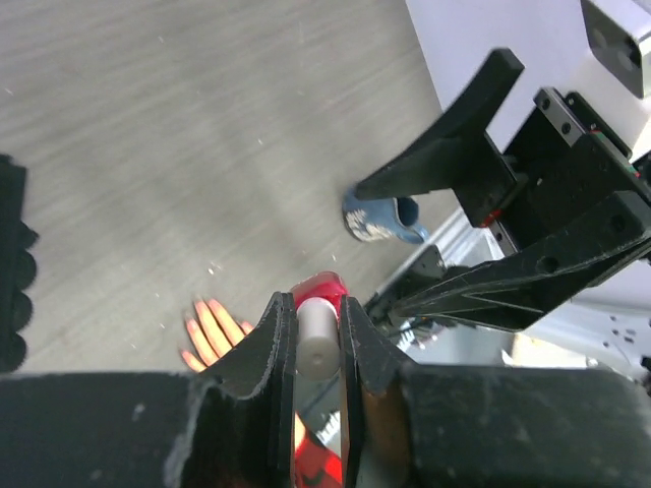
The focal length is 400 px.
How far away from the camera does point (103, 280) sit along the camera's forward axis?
1.324ft

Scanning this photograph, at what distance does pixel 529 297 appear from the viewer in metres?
0.219

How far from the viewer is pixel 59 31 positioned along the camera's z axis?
370mm

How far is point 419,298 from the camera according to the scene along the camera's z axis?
8.46 inches

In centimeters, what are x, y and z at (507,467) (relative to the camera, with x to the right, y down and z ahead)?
(1.3, 1.6, 2.9)

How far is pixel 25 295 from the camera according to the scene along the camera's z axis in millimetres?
364

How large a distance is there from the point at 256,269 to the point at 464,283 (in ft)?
1.131

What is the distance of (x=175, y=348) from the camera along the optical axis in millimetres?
451

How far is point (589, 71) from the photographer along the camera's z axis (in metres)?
0.204

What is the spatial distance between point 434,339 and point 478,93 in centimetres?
58.0

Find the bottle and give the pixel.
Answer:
[320,291]

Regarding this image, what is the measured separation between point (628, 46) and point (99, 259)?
43.7 cm

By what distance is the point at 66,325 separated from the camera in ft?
1.266

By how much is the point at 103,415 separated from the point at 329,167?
1.830 feet

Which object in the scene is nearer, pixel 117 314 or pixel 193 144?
pixel 117 314

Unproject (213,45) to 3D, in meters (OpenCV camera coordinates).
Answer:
(-0.132, -0.234, 0.462)

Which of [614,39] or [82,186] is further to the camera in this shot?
[82,186]

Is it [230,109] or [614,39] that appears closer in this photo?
[614,39]
